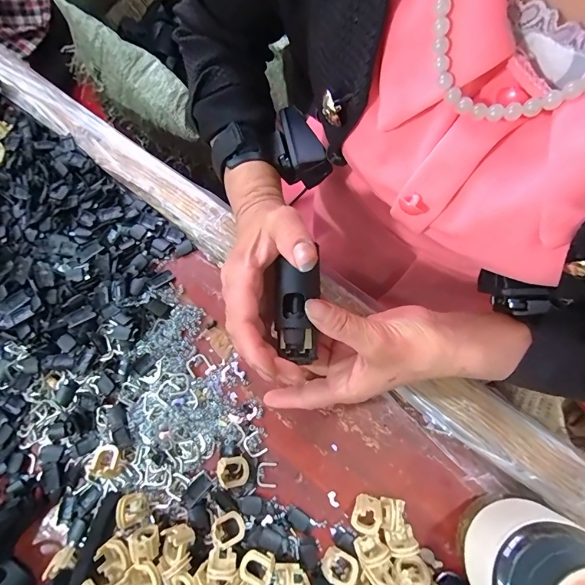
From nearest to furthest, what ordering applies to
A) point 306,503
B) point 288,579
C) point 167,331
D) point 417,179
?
1. point 417,179
2. point 288,579
3. point 306,503
4. point 167,331

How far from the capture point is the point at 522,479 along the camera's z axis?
0.27 metres

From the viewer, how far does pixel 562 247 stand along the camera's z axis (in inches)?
6.61

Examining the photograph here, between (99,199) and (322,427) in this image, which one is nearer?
(322,427)

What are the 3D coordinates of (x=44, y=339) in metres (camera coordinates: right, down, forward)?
(-0.224, 0.043, 0.321)

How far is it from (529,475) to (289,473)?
7.14 inches

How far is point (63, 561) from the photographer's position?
27.8cm

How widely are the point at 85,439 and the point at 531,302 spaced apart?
0.37 meters

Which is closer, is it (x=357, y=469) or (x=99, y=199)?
(x=357, y=469)

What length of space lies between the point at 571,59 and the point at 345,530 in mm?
320

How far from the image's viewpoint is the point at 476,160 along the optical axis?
17.4 cm

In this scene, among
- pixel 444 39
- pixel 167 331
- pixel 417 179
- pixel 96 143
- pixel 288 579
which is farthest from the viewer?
pixel 96 143

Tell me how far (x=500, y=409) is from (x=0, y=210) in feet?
1.63

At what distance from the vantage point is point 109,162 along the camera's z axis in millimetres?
372

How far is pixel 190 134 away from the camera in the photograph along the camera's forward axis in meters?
0.41

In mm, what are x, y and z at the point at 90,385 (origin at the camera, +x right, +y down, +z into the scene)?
(-181, 84, 319)

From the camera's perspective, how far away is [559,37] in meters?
0.14

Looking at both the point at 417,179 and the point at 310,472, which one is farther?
the point at 310,472

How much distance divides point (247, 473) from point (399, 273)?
226mm

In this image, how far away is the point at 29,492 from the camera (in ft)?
1.01

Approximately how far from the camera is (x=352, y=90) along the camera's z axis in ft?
0.62

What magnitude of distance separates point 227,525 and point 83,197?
12.96 inches

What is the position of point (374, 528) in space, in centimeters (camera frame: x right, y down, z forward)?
(6.3, 18.1, 27.3)
